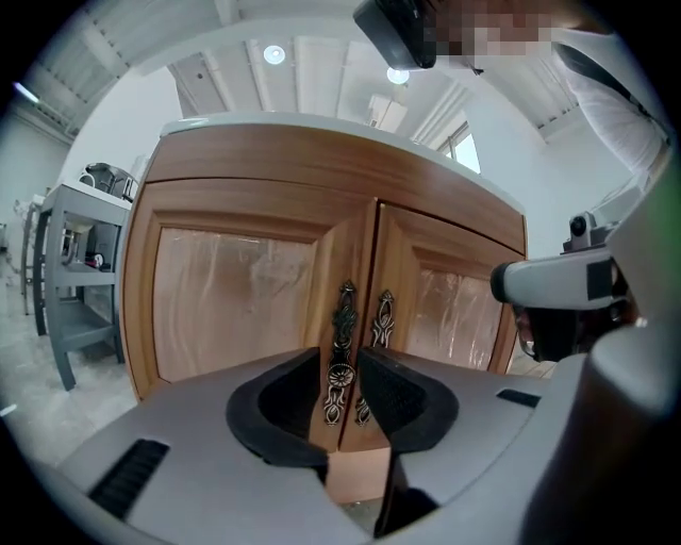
the point at (424, 136) depth value = 12 ft
camera range to the point at (462, 149) = 10 ft
est. distance the point at (424, 136) to the point at (462, 149) = 5 ft
